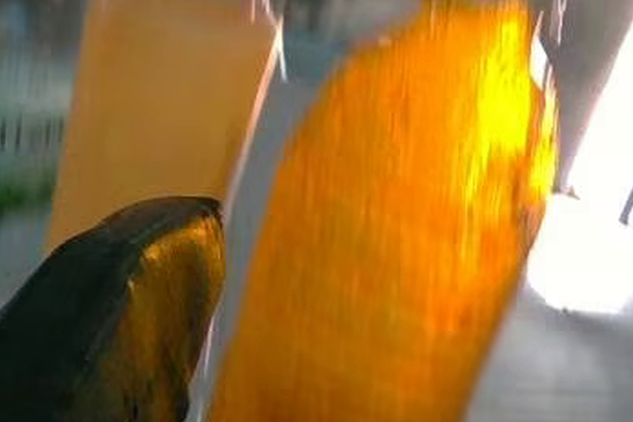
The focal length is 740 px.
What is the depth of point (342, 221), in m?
0.124
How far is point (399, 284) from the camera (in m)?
0.123
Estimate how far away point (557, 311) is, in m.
0.426
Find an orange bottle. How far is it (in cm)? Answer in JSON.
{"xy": [413, 180], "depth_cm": 12.1}
